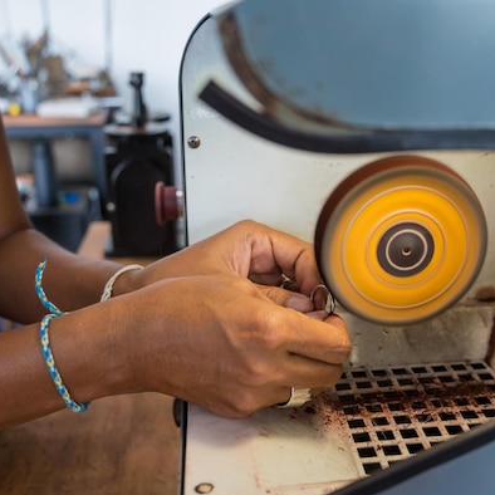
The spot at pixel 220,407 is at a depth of 52.6 centimetres.
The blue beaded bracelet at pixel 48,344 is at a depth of 51.3 centimetres.
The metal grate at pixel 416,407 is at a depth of 55.4 centimetres.
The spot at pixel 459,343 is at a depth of 60.6 centimetres.
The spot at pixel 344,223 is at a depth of 50.4 centimetres.
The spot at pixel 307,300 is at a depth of 56.4 centimetres.
